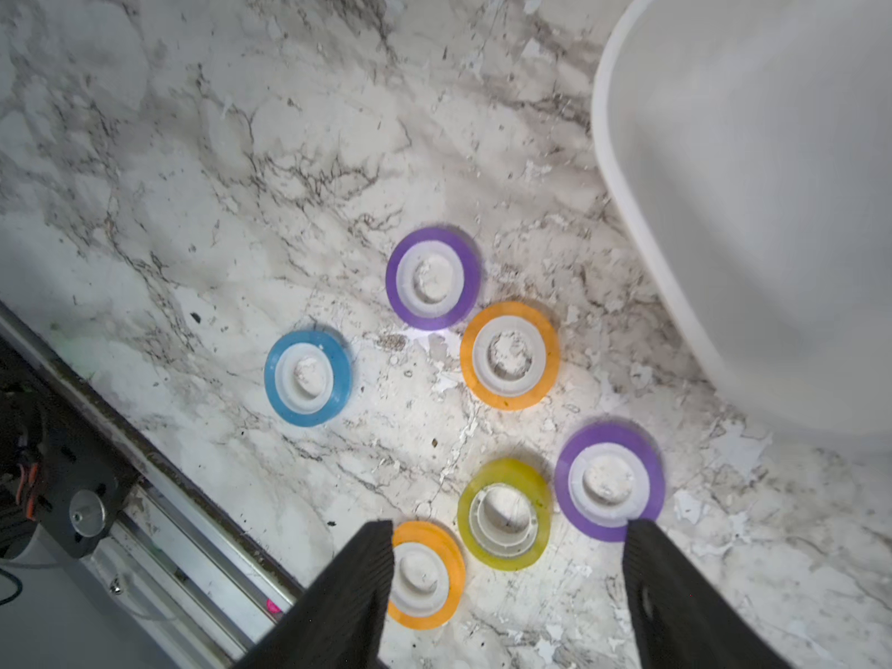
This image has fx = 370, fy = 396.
To be aimed dead at the white storage box at (614, 173), I should move in my camera view up.
In the pointing direction, the distance still to close between the jaws and the white storage box at (614, 173) is 7.6 centimetres.
The remaining forward travel before the fingers are even with the yellow-green roll at (504, 514) is 8.2 centimetres.
The white storage box at (614, 173) lies to the gripper's right.
Lining my fingers up with the yellow-green roll at (504, 514) takes a sideways move of 0.2 centimetres to the right.
